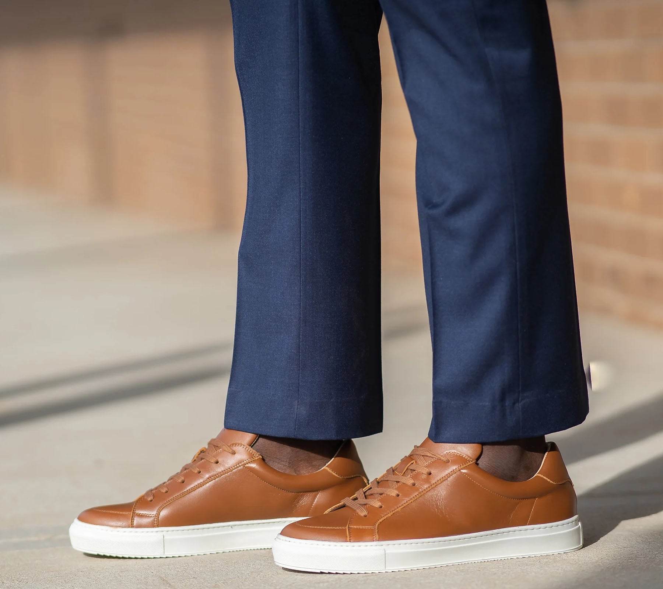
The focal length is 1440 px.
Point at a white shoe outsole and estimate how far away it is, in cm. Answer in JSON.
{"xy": [428, 550], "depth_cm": 137.6}
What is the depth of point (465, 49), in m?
1.31
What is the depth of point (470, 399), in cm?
135.4
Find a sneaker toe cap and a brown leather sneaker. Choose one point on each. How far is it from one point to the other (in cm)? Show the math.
Sneaker toe cap: at (320, 527), depth ≈ 137.7 cm
Brown leather sneaker: at (436, 515), depth ≈ 137.2 cm
Offset in the image plane ≈ 11.1 cm
Depth offset = 137.7 − 137.2 = 0.5 cm
Total distance = √(offset in the image plane² + depth offset²) = √(11.1² + 0.5²) = 11.1 cm
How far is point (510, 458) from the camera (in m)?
1.39
